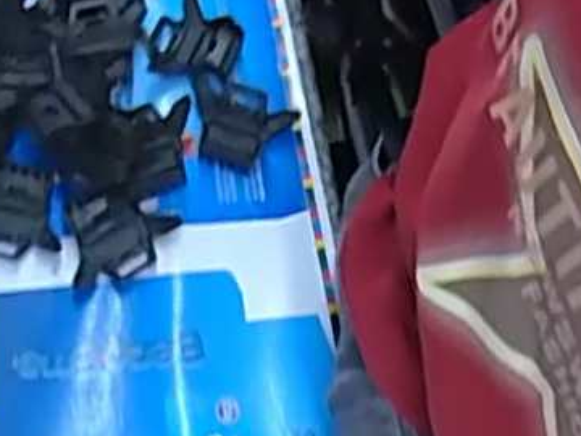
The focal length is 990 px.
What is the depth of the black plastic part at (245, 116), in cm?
61.5
